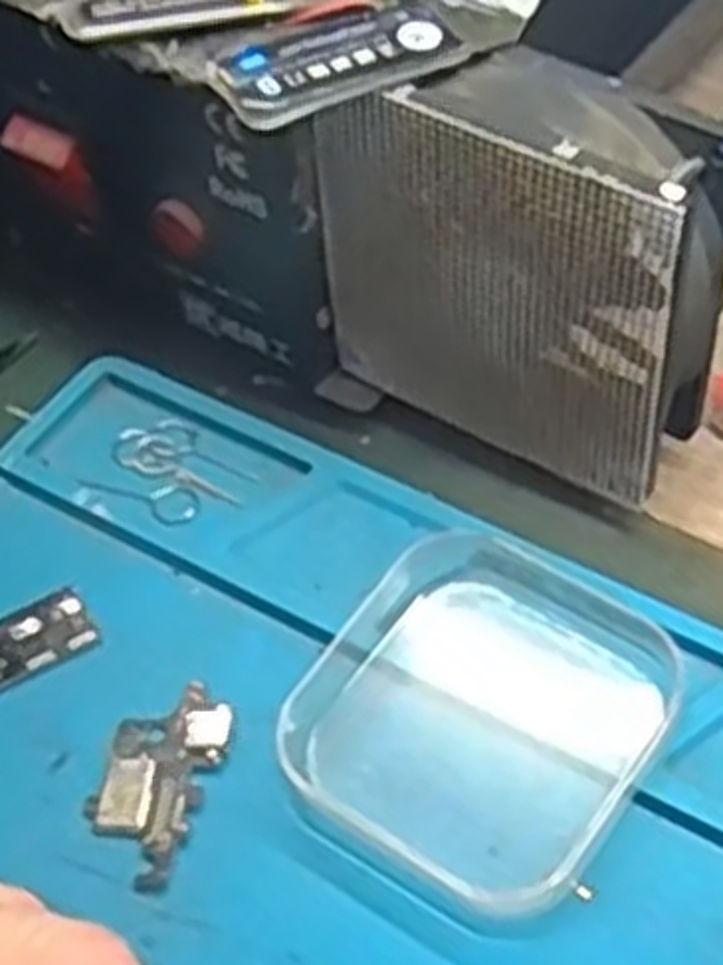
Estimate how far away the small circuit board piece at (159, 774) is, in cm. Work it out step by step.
Edges: (222, 701), (135, 887)
Actual size ≈ 3.9 cm
Size in pixels = √((222 − 135)² + (887 − 701)²) = 205 px
Focal length ≈ 1460 px
Depth = focal length × actual size / size in pixels = 1460 × 3.9 / 205 = 27.8 cm
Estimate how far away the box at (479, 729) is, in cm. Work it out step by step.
Edges: (568, 575), (383, 870)
Actual size ≈ 6.7 cm
Size in pixels = √((568 − 383)² + (870 − 575)²) = 348 px
Depth = focal length × actual size / size in pixels = 1460 × 6.7 / 348 = 28.1 cm
